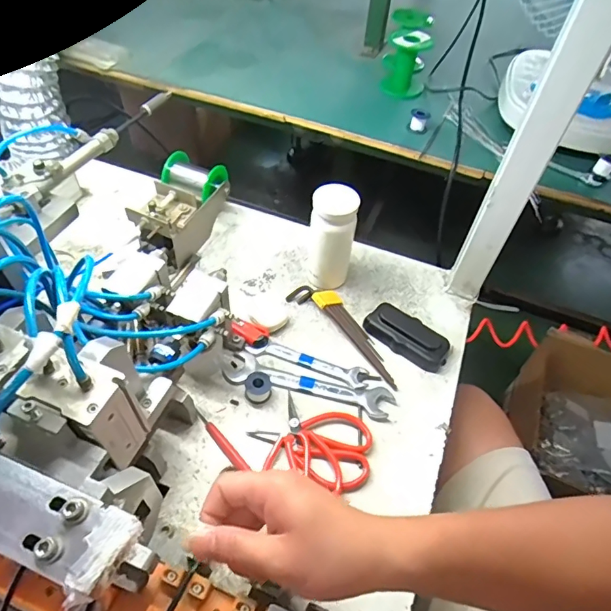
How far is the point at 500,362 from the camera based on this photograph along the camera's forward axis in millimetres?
1234

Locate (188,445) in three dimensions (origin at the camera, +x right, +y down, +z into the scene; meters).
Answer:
(-0.123, 0.148, 0.484)

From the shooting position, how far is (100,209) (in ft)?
2.321

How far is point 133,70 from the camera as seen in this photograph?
0.705 m

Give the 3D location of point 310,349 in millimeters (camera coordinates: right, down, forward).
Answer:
(6, 55, 568)

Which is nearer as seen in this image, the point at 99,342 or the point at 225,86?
the point at 99,342

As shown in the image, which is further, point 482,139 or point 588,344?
point 588,344

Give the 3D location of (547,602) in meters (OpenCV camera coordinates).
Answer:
(0.163, 0.200, 0.309)

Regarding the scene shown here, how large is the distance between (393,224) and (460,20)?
74.3cm

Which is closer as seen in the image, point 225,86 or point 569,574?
point 569,574

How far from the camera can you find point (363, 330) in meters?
0.590

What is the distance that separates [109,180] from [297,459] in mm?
537

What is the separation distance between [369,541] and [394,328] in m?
0.325

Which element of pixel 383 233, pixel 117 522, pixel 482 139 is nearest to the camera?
pixel 117 522

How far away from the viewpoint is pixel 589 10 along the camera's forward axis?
0.366m

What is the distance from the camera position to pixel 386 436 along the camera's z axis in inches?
19.84

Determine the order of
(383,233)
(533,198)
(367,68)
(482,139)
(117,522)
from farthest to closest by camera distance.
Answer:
(383,233), (367,68), (482,139), (533,198), (117,522)

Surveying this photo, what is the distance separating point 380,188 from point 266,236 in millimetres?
779

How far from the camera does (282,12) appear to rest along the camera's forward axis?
0.825 meters

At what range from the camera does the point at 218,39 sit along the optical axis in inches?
29.60

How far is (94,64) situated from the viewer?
0.694 m

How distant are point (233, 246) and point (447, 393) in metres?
0.355

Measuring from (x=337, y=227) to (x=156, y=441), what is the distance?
0.316 m
